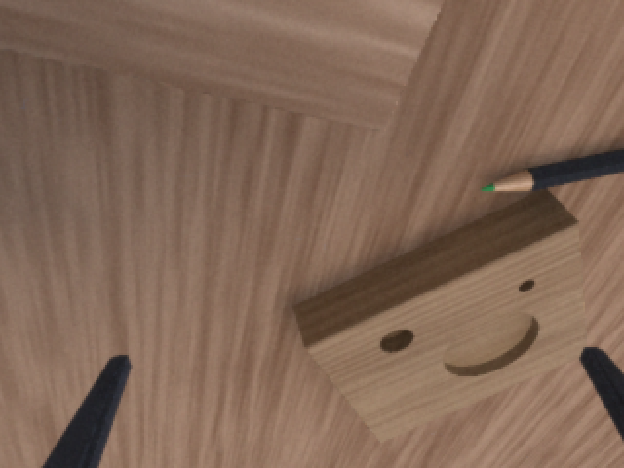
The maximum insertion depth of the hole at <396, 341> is 6 mm.
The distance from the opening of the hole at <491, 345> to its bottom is 5 mm.
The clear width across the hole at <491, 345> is 38 mm.
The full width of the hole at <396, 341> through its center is 12 mm.
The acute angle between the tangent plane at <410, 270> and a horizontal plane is 90 degrees.
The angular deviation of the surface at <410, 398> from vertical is 90 degrees.
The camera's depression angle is 48 degrees.
